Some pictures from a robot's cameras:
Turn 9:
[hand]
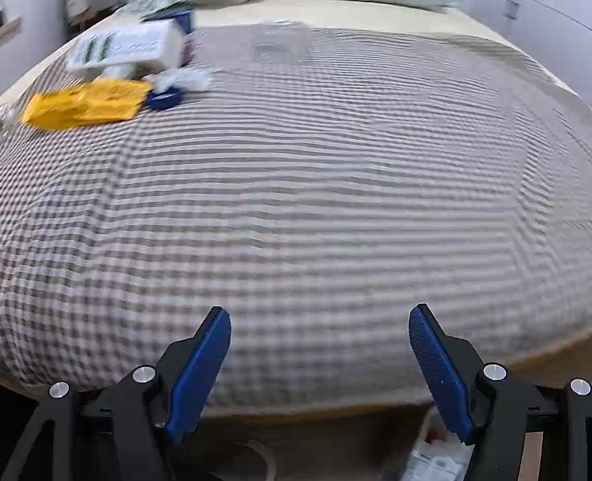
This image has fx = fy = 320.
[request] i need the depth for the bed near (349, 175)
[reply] About 30.8 centimetres
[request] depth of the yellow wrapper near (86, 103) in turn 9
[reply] About 34.9 centimetres
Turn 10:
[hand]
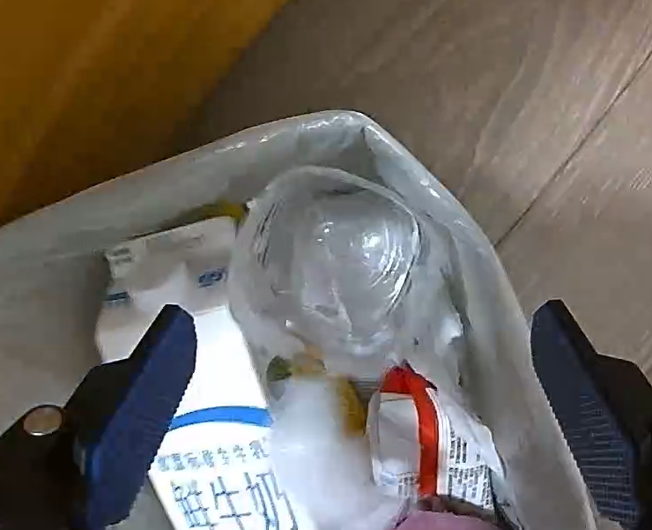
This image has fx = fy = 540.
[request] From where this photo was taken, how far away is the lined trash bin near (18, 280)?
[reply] About 21.4 centimetres
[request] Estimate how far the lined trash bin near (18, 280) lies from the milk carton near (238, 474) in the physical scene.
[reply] About 13.5 centimetres
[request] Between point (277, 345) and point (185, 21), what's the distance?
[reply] About 15.8 centimetres
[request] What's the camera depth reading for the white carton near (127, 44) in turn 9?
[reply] About 37.5 centimetres
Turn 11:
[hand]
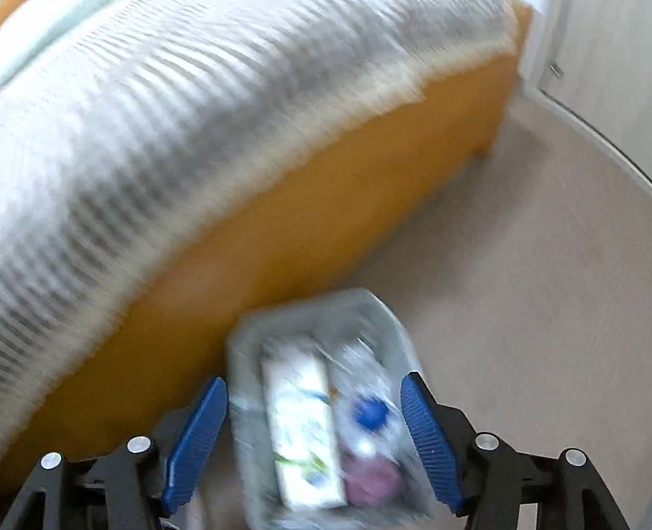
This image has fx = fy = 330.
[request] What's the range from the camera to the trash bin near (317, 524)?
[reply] About 28.0 centimetres
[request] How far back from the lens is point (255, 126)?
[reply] About 21.5 centimetres
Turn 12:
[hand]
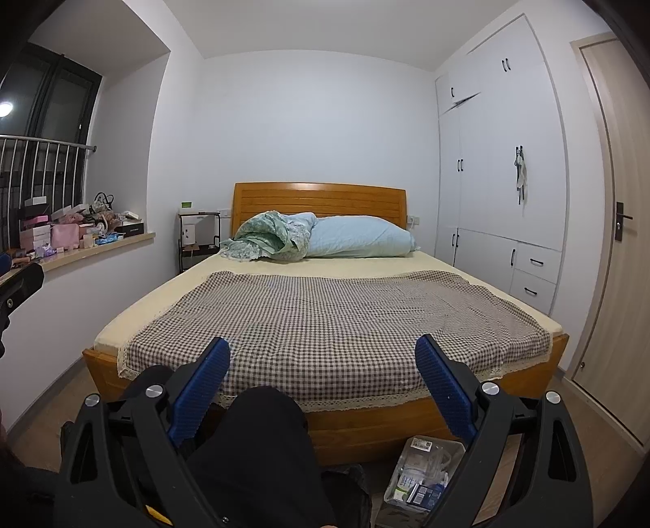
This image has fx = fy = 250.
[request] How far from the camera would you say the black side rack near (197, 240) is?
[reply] About 207.3 centimetres
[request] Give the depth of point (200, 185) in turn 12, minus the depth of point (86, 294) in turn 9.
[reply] 198.2 centimetres
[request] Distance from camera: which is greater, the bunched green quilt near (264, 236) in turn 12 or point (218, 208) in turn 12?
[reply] Point (218, 208) in turn 12
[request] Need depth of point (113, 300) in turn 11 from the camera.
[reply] About 21.4 centimetres
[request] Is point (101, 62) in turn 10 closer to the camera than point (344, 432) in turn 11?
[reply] Yep
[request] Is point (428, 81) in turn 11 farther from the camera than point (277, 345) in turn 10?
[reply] Yep
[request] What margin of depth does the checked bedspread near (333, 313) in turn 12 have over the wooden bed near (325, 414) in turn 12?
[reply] About 30.5 centimetres
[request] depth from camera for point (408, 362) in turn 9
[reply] About 22.7 centimetres
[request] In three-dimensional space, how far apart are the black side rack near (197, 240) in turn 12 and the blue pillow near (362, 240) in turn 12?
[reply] About 145.7 centimetres
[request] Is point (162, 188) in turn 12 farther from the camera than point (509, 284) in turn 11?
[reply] Yep
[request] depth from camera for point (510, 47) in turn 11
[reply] About 39.1 centimetres
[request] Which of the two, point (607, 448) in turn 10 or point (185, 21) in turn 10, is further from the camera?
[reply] Point (185, 21) in turn 10
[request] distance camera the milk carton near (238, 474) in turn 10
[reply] About 25.0 centimetres
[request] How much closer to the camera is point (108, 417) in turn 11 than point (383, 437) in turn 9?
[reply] 24.7 centimetres
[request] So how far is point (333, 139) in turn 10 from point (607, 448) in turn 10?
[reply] About 12.1 centimetres
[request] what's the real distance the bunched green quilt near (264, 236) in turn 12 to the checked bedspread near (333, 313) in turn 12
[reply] About 91.2 centimetres
